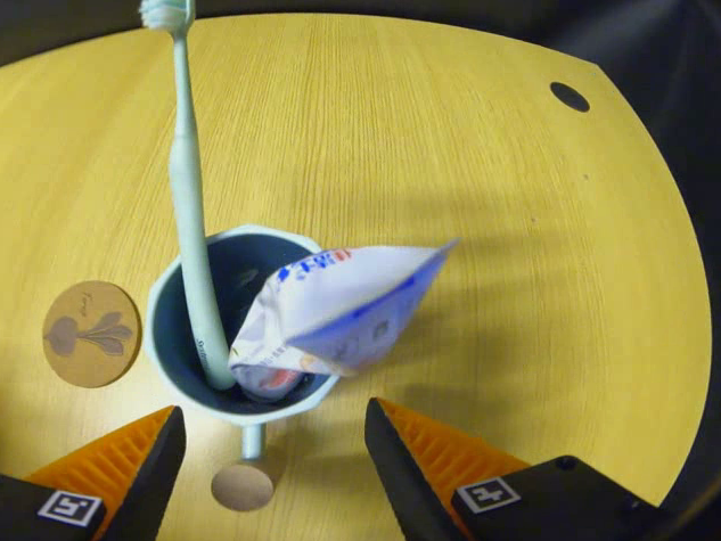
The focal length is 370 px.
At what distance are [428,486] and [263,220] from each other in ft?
0.599

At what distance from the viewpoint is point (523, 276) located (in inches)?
8.40

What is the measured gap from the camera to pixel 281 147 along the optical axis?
23.8 centimetres

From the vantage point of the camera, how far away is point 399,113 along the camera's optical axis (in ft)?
0.865

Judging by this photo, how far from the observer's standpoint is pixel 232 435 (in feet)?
0.537

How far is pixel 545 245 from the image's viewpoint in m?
0.224

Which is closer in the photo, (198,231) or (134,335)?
(198,231)

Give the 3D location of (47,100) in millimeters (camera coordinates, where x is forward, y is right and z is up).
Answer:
(250, -333, 220)

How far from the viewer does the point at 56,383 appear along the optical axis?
15.4 cm

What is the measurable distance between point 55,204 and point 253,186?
160mm

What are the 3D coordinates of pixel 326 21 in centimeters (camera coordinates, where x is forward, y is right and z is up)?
(33.4, -1.7, 32.9)

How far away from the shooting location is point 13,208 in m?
0.192

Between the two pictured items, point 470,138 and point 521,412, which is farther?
point 470,138

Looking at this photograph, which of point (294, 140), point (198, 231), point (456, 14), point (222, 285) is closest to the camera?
point (198, 231)

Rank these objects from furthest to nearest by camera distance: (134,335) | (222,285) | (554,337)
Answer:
(554,337), (134,335), (222,285)

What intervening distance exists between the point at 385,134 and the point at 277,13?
0.968 ft

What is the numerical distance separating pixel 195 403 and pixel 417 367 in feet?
0.412

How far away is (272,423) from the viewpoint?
6.65 inches

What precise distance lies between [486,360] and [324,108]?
230mm

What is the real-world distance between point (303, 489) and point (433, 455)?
3.61 inches

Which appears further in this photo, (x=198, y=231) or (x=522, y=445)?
(x=522, y=445)

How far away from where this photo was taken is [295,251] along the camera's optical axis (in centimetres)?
11.3

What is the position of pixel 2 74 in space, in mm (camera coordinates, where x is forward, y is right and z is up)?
(275, -533, 361)
